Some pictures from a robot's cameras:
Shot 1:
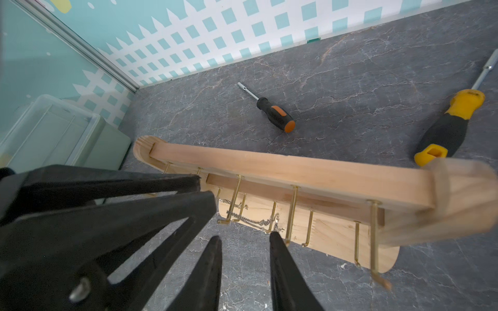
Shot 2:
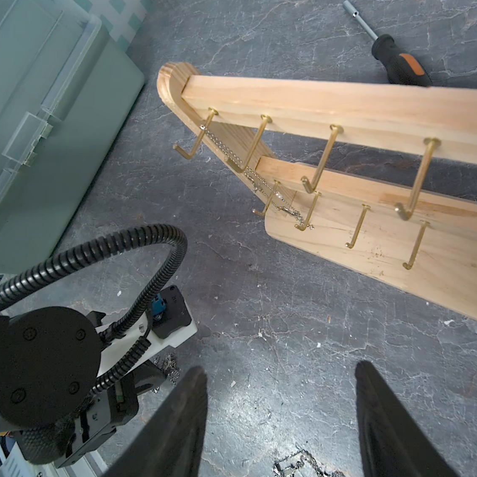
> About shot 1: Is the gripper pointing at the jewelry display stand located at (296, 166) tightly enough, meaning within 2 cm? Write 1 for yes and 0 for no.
0
